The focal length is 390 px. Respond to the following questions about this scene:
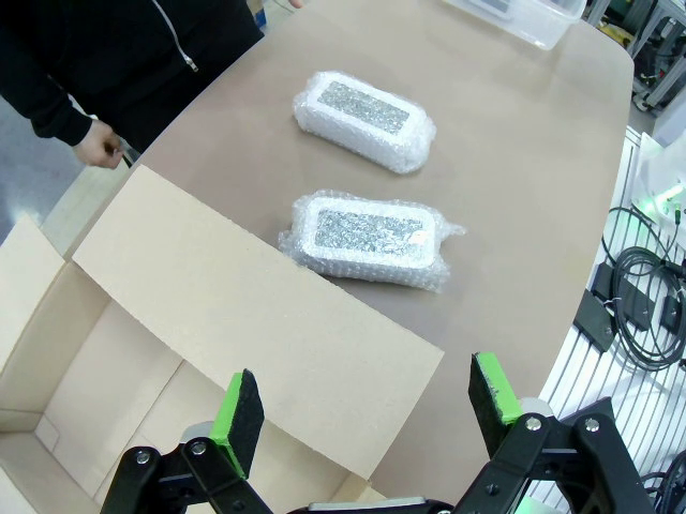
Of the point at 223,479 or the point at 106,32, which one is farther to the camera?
the point at 106,32

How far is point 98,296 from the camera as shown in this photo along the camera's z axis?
0.426 m

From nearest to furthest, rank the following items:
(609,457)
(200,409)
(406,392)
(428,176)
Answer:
(609,457) → (406,392) → (200,409) → (428,176)

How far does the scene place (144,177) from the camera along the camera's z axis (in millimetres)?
355

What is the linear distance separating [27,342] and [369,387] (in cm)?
38.9

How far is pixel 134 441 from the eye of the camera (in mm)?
394

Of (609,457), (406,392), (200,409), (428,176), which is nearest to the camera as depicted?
(609,457)

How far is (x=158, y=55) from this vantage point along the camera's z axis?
1.708ft

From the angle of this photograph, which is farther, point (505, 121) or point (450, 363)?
point (505, 121)

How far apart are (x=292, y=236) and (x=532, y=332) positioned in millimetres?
342

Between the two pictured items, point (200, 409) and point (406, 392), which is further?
point (200, 409)

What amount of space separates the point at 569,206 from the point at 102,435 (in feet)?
2.519

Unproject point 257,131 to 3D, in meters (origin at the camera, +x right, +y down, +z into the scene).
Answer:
(-0.111, -0.193, 0.530)

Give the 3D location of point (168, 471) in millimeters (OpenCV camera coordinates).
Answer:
(-46, 58, 91)

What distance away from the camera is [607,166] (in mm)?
599

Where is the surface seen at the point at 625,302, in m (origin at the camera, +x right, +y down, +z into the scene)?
(0.516, 0.066, 0.552)

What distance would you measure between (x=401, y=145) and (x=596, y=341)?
0.466 metres

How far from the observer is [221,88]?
551 mm

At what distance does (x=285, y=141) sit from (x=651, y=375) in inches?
30.05

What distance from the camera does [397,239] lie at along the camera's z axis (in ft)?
1.401

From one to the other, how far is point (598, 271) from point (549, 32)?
18.60 inches

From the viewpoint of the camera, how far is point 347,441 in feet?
0.985

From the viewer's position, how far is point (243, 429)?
11.8 cm
